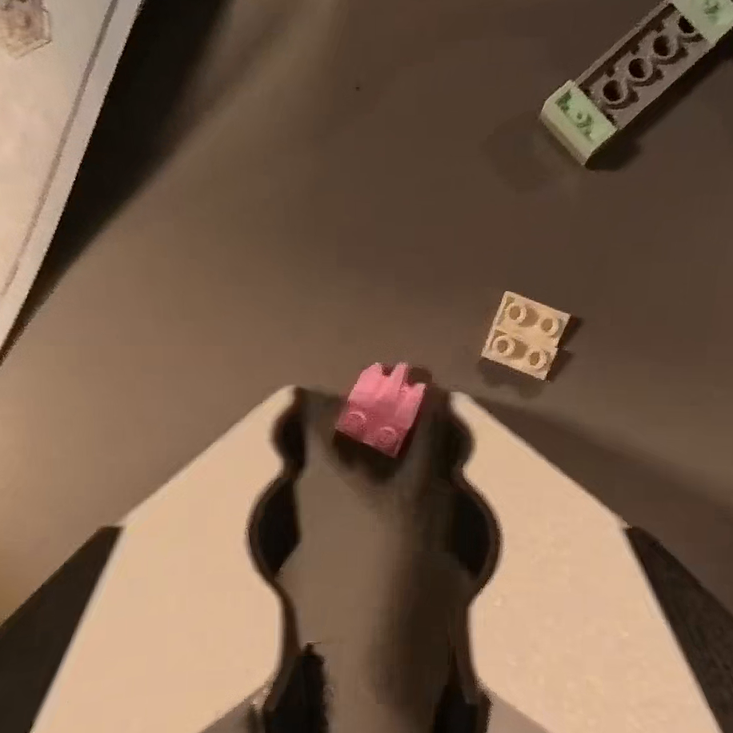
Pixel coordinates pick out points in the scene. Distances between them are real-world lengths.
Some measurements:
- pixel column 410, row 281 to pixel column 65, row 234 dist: 8.4 centimeters
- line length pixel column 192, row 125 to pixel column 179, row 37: 2.2 centimeters
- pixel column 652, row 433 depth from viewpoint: 15.4 centimeters
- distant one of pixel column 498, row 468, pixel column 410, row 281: pixel column 410, row 281
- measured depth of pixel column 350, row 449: 15.4 centimeters
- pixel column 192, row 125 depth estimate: 16.8 centimeters
